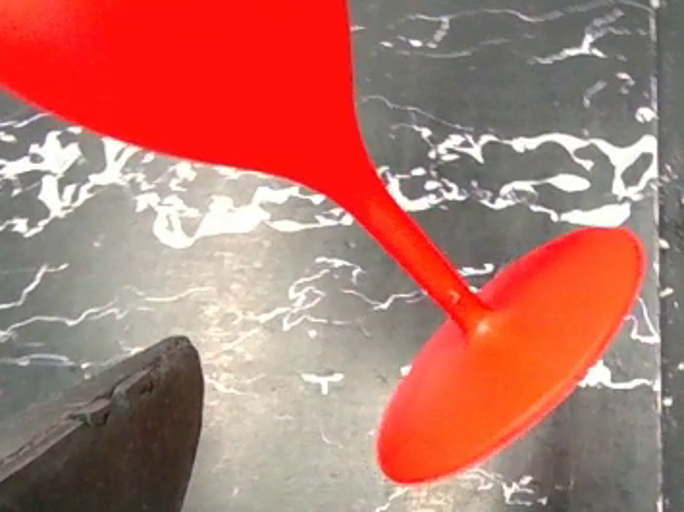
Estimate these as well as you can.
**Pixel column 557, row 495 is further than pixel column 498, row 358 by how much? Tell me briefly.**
Roughly 136mm.

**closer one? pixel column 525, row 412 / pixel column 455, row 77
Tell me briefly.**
Pixel column 525, row 412 is nearer the lens.

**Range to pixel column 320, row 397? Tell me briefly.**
Pixel column 320, row 397 sits about 336mm away.

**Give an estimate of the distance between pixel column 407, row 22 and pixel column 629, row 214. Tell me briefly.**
My estimate is 135mm.

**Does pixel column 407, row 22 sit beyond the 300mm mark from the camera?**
yep

